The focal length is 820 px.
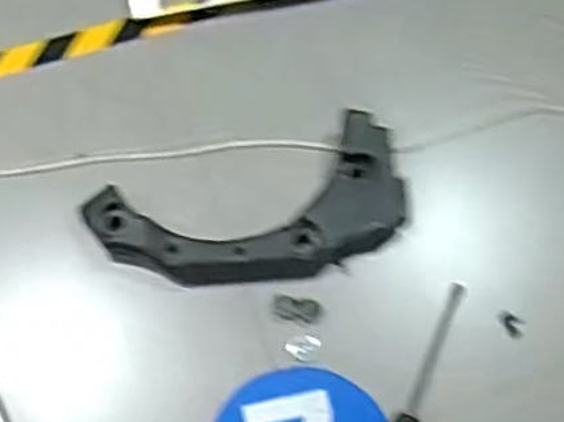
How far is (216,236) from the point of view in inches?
50.79

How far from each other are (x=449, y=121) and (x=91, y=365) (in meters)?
0.771

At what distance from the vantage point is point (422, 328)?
1325 millimetres

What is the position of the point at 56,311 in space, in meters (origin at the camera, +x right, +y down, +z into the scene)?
(-0.354, 0.158, 1.261)

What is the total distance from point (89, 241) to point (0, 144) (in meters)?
0.261

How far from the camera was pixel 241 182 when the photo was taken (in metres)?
1.331

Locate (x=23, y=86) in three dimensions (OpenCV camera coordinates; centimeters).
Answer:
(-44.2, -21.2, 139.2)

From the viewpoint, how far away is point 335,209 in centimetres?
130.6

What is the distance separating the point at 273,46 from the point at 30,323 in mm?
635

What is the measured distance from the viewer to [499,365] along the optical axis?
4.327 ft

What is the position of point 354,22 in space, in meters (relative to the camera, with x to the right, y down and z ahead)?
(0.123, -0.326, 1.481)

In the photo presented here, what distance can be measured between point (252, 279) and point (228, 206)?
0.398 feet

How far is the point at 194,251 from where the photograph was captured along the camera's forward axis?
128.6cm

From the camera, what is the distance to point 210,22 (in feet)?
4.792

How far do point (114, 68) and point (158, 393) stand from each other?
0.573 meters

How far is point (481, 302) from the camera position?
4.453 ft

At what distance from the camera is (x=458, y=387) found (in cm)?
129.9

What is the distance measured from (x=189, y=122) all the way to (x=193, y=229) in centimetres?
26.5
